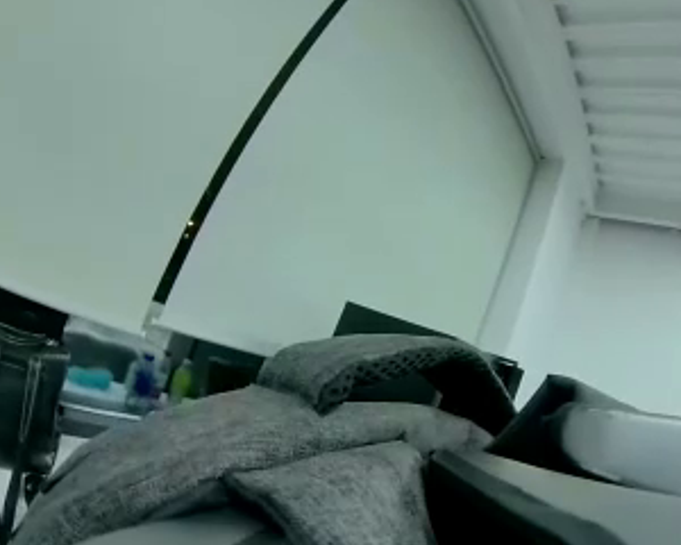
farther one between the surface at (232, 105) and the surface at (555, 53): the surface at (555, 53)
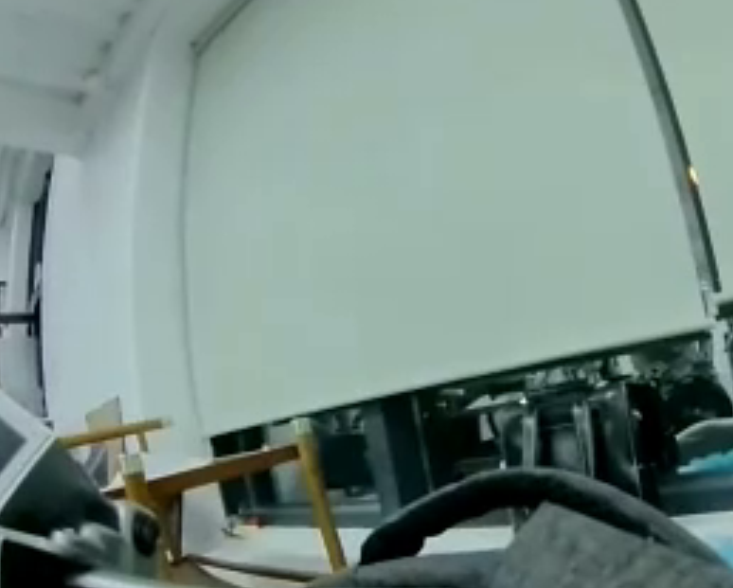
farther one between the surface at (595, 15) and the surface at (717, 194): the surface at (595, 15)
